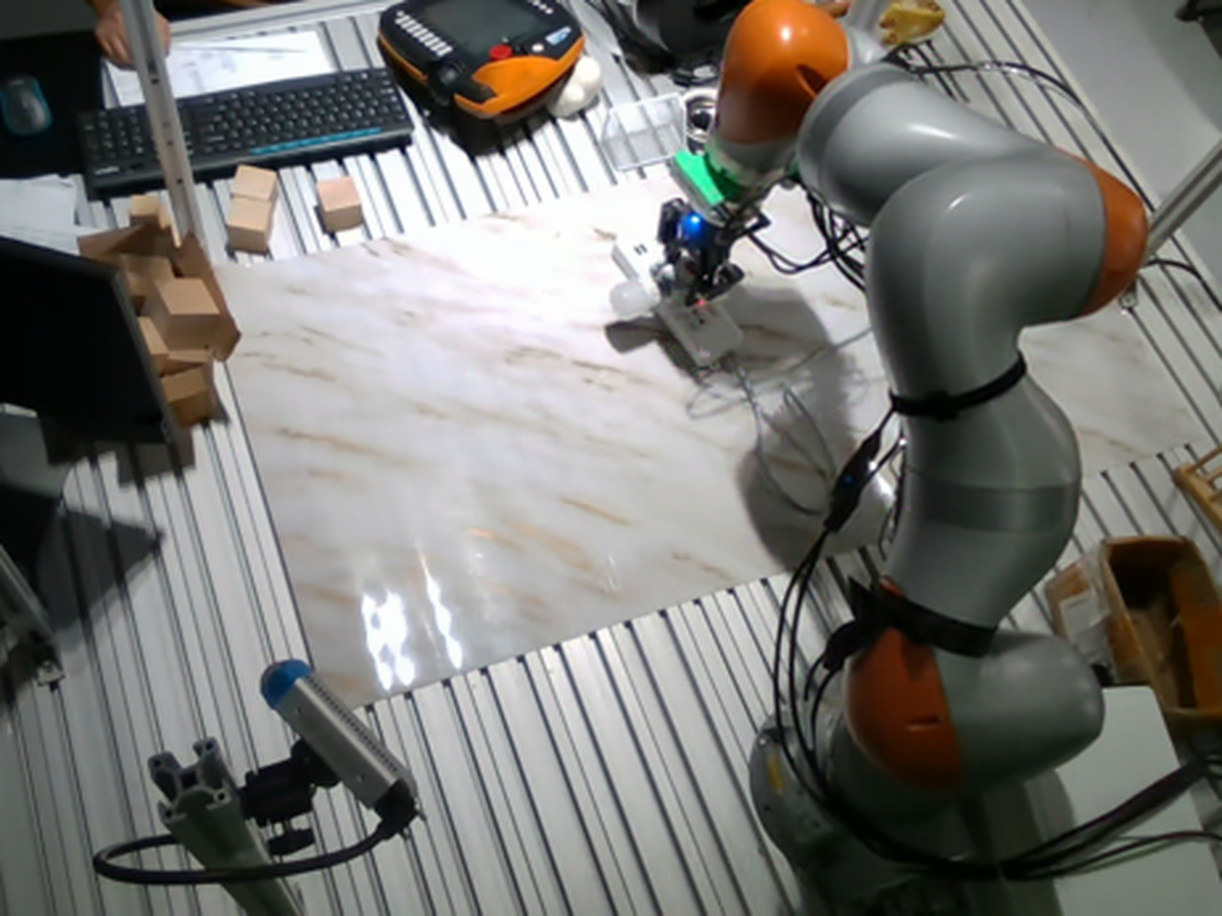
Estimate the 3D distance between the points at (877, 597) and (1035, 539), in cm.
13.3
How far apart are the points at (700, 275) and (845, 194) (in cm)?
43.8
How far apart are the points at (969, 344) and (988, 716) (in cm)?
29.9
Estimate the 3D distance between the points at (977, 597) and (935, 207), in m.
0.305
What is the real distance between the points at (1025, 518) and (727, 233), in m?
0.594
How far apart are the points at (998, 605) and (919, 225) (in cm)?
30.6
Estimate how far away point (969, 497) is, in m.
0.930
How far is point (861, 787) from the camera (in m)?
1.001
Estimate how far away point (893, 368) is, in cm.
94.4
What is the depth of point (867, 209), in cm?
104.8
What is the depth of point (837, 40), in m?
1.190
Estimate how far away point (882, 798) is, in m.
0.991
